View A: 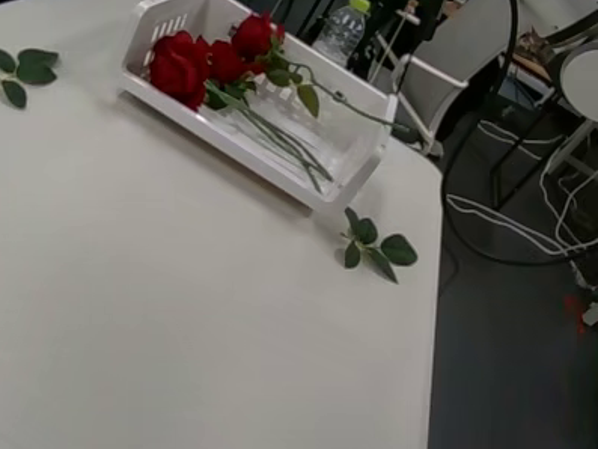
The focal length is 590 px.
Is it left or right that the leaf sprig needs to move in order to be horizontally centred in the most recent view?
right
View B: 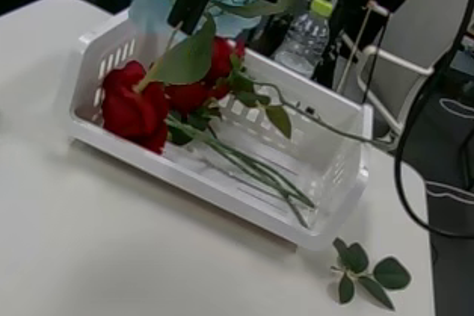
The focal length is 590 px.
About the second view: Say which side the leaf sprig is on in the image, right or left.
right
